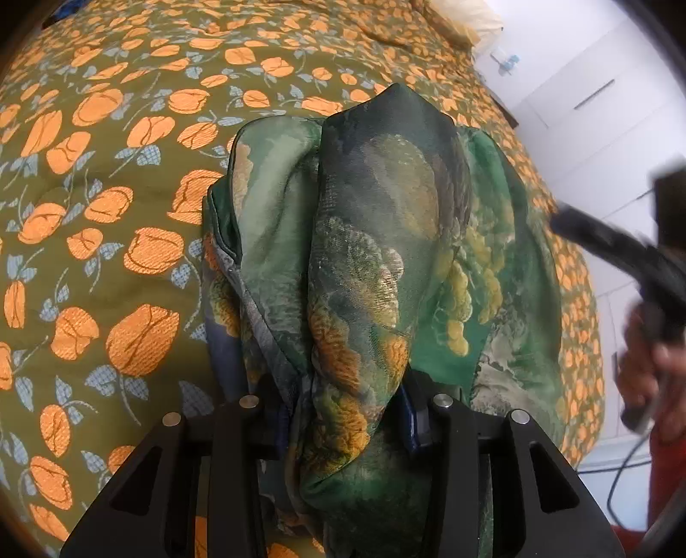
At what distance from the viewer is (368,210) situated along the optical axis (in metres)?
0.079

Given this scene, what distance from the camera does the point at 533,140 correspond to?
1291 millimetres

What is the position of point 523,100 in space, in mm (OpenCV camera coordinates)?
(1411, -1427, 1295)

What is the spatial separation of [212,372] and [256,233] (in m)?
0.077

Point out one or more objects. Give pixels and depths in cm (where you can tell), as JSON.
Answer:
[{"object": "glossy green patterned garment", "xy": [386, 240], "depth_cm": 7.8}, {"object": "pale pillow", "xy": [471, 16]}, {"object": "bed", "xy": [107, 180]}]

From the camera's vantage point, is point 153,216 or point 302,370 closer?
point 302,370

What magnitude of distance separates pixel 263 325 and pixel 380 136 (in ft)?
0.255

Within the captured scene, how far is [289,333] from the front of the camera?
0.285 ft

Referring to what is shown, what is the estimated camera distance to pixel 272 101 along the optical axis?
205 mm

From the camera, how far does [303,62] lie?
24.8cm

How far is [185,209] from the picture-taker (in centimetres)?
14.0

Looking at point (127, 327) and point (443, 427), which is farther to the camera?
point (127, 327)

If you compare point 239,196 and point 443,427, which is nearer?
point 443,427

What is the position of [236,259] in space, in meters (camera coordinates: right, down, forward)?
(-0.039, -0.010, 0.093)

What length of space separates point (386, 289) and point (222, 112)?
20.8 cm

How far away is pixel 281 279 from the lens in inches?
3.67

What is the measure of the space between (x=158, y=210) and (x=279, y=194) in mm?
95

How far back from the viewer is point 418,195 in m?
0.082
